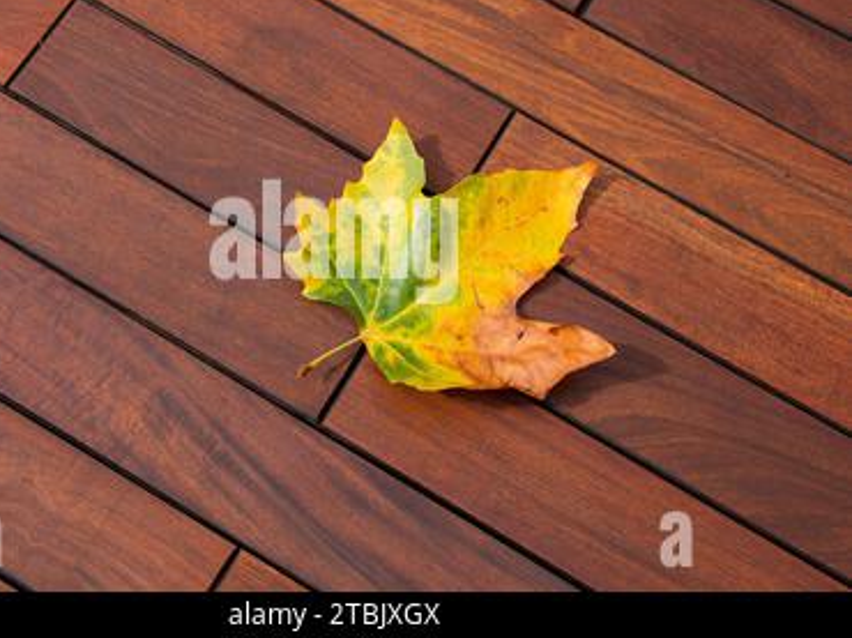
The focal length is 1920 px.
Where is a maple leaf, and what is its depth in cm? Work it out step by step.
Position in the image: (468, 259)
Edge pixels: (298, 217), (613, 348)
Apparent size = √((613 - 298)² + (348 - 217)²) = 341 px
Real size ≈ 18.0 cm
Depth = focal length · real size / apparent size = 1920 · 18.0 / 341 = 101.3 cm
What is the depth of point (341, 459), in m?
1.012
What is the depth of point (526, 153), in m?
1.079
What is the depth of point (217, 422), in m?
1.015
